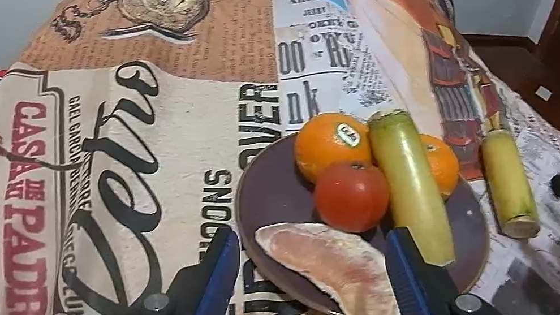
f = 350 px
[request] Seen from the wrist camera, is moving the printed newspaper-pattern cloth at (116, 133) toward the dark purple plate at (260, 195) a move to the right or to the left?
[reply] Right
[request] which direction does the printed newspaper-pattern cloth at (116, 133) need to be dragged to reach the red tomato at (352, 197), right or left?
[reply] Right
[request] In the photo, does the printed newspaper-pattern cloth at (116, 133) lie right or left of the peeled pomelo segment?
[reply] Left
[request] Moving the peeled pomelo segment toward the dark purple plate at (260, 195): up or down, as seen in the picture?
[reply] Up
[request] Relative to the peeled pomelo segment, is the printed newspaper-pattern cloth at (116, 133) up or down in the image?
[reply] Up
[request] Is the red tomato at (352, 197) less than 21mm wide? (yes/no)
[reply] No
